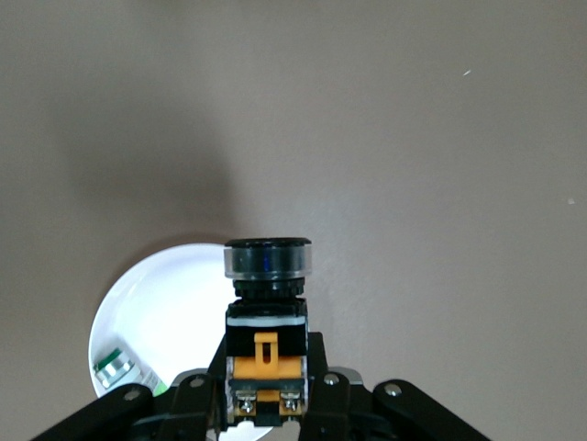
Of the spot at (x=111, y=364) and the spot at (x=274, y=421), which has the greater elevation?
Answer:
spot at (x=274, y=421)
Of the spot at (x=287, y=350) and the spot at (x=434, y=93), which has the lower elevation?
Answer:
spot at (x=434, y=93)
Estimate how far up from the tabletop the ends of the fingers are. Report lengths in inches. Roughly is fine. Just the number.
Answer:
6
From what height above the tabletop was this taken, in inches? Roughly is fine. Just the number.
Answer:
13
